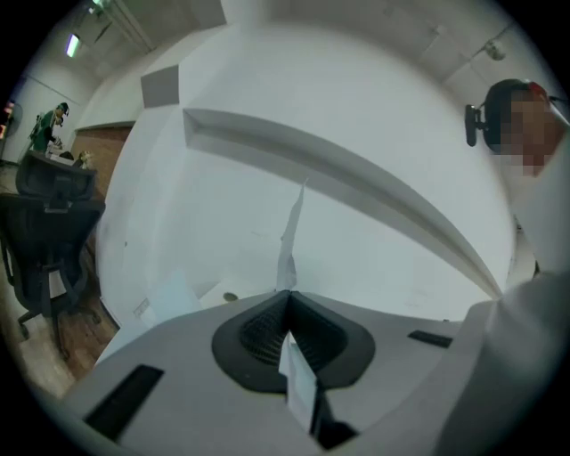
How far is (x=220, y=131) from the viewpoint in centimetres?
60.3

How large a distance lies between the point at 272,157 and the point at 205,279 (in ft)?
2.306

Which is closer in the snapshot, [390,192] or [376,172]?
[376,172]

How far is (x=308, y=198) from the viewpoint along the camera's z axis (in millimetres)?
607

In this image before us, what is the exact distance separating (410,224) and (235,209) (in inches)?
37.00

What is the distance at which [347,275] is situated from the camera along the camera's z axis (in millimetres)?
605

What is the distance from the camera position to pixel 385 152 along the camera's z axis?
44.3cm

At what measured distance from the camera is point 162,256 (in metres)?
0.612

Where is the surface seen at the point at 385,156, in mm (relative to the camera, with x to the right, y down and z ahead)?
(406, -292, 442)

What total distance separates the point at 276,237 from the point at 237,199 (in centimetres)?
25.7

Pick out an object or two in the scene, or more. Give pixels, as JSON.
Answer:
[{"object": "thin white strip", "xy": [289, 234]}]

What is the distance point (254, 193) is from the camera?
0.609 m

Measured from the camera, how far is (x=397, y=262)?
0.601 meters

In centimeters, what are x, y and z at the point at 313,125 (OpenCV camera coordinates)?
(10.2, -39.4, 44.1)

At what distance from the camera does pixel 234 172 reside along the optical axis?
60.9 centimetres

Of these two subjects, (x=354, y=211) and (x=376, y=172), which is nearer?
(x=376, y=172)

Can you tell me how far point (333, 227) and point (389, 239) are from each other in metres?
0.326
